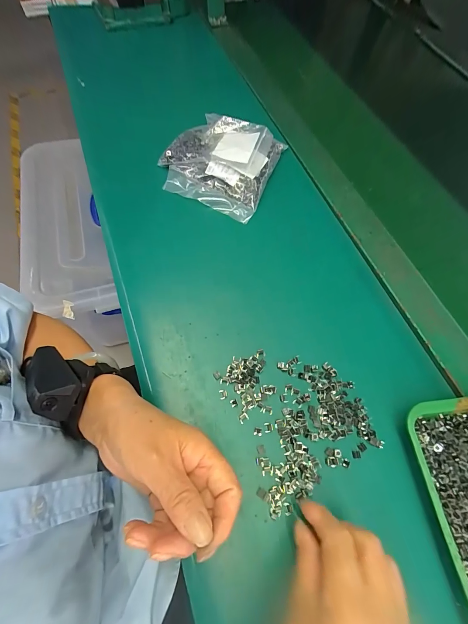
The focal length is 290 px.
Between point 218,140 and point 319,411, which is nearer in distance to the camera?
point 319,411

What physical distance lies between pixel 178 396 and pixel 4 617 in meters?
0.168

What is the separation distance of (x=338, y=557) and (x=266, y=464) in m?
0.087

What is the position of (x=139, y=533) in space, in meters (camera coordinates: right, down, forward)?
(-0.063, 0.148, 0.191)

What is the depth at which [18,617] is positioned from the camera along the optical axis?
16.7 cm

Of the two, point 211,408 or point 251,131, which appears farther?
point 251,131

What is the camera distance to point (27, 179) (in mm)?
886

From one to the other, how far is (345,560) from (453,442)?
16.0 centimetres

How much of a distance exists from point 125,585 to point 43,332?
297 mm

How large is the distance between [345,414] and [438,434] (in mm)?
84

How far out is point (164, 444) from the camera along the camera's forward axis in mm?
202

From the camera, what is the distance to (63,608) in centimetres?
19.1

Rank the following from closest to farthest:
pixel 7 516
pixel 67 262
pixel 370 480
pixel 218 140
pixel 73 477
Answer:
pixel 7 516 < pixel 73 477 < pixel 370 480 < pixel 218 140 < pixel 67 262

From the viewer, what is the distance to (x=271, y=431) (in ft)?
0.882

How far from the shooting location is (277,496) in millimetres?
245

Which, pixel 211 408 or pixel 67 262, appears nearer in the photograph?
pixel 211 408

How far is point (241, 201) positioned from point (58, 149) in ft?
2.625

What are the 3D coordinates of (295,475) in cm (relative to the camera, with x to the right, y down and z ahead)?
(5.5, 14.4, 25.2)

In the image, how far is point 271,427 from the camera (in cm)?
27.0

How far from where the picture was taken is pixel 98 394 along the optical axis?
0.242m

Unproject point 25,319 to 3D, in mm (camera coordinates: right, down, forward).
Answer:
(-199, 7, 273)

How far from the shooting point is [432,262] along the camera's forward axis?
1.301 ft

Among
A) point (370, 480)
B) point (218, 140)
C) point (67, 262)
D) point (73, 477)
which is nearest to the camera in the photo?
point (73, 477)
